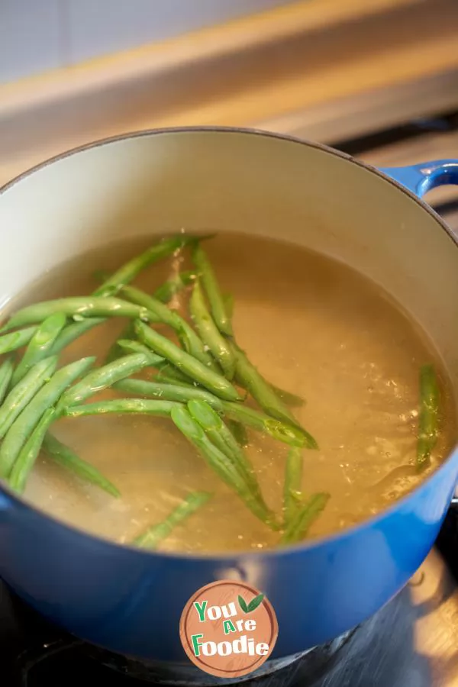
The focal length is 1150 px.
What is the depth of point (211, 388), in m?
0.592
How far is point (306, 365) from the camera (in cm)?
62.1
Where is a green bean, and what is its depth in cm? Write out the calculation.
Pixel: (227, 448)
Opposite edges: (195, 401), (275, 520)
Apparent size = √((275 − 195)² + (520 − 401)²) = 143 px
Physical size ≈ 7.0 cm
Depth = focal length × physical size ÷ apparent size = 1150 × 7.0 ÷ 143 = 56.3 cm
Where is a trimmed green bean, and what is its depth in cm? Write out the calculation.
Pixel: (217, 462)
Opposite edges: (173, 408), (274, 527)
Apparent size = √((274 − 173)² + (527 − 408)²) = 156 px
Physical size ≈ 7.6 cm
Depth = focal length × physical size ÷ apparent size = 1150 × 7.6 ÷ 156 = 56.0 cm
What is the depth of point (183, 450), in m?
0.572
